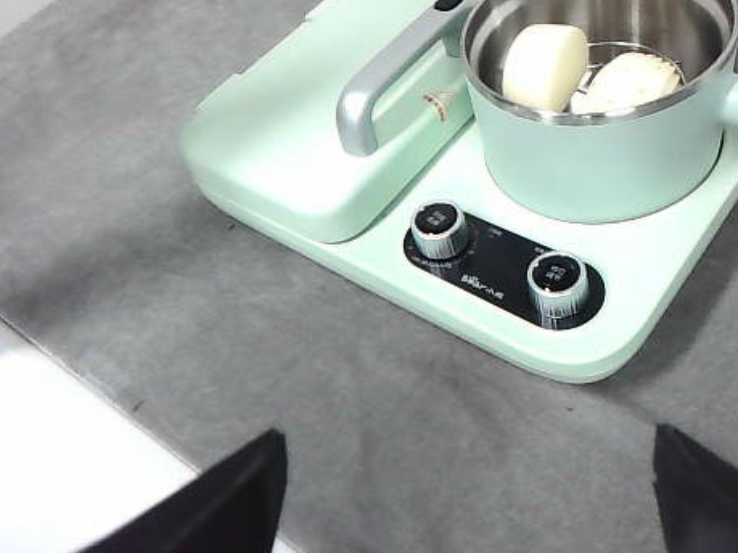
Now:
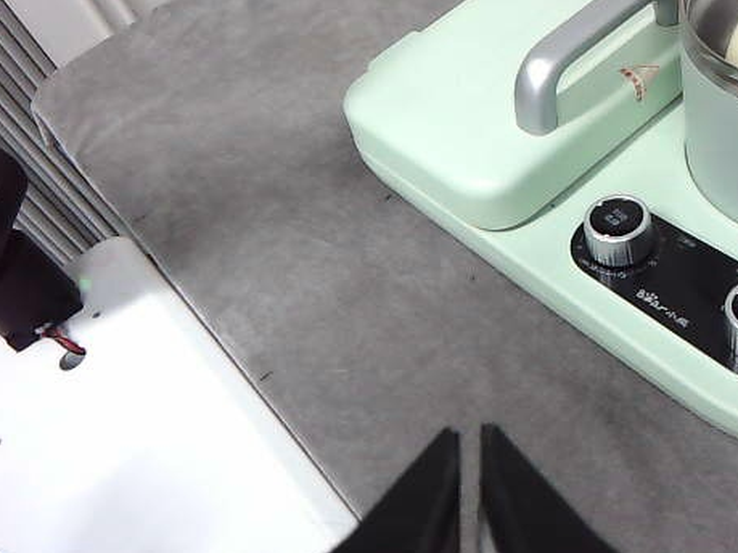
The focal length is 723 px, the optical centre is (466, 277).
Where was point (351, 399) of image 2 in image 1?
[225, 412]
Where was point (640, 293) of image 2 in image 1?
[464, 277]
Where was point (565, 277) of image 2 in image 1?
[402, 274]
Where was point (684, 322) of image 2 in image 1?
[500, 295]
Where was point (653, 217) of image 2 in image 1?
[466, 215]
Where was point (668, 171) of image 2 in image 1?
[474, 175]
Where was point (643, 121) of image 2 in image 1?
[450, 136]
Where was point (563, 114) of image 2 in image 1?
[381, 138]
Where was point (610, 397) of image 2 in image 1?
[453, 369]
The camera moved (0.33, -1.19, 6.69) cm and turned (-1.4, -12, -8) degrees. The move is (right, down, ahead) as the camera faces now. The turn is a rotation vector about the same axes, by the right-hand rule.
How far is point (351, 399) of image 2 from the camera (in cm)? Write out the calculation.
In image 1: (225, 412)
Lens distortion: small
Corrected for the turn = (225, 412) rotated by (1.4, 12, 8) degrees = (370, 365)
Shift in y = 365 − 399 = -34 px
Pixels from centre = 365 − 277 = 88 px
Depth = (focal length × move down − pixels from centre × move ahead) ÷ shift = (723 × (-1.19) − 88 × 6.69) ÷ (-34) = (-860.37 − 588.72) ÷ (-34) = -1449.09 ÷ (-34) = 42.6 cm
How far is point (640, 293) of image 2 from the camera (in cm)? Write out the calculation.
In image 1: (464, 277)
Lens distortion: small
Corrected for the turn = (464, 277) rotated by (1.4, 12, 8) degrees = (618, 270)
Shift in y = 270 − 293 = -23 px
Pixels from centre = 270 − 277 = -7 px
Depth = (focal length × move down − pixels from centre × move ahead) ÷ shift = (723 × (-1.19) − (-7) × 6.69) ÷ (-23) = (-860.37 − (-46.83)) ÷ (-23) = -813.54 ÷ (-23) = 35.4 cm
